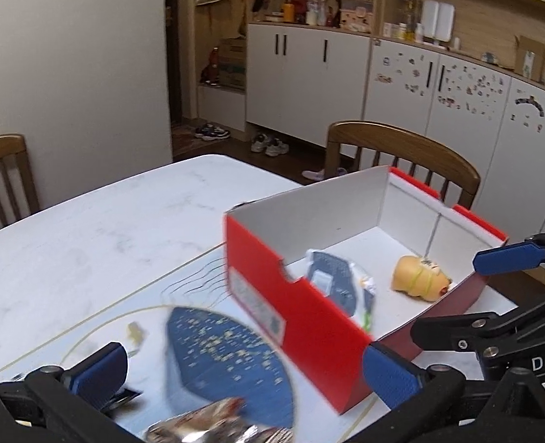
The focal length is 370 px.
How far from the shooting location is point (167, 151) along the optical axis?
148.8cm

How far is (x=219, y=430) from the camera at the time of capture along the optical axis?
238mm

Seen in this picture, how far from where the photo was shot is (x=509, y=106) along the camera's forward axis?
1.503 metres

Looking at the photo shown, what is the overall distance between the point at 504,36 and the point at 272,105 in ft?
5.516

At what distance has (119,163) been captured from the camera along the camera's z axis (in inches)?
52.16

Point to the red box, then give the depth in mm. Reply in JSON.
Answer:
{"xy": [298, 324], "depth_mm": 320}

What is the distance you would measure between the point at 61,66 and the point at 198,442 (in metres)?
1.206

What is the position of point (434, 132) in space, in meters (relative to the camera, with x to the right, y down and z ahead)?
(0.898, -0.505, 1.853)

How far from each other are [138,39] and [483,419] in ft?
4.649

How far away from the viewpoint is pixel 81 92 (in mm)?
1085

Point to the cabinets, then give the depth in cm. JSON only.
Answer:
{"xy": [470, 93], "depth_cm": 163.0}

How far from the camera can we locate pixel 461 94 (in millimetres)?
1662

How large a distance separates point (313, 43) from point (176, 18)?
4.580 ft

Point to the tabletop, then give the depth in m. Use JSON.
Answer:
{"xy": [54, 235], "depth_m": 0.508}

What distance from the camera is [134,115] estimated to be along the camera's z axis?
4.239ft

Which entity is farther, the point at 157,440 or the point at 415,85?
the point at 415,85

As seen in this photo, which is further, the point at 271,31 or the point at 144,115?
the point at 271,31

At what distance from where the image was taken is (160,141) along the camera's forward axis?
143.6cm

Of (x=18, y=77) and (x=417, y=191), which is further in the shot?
(x=18, y=77)

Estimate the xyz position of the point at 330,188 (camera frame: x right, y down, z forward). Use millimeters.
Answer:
(75, -42, 467)
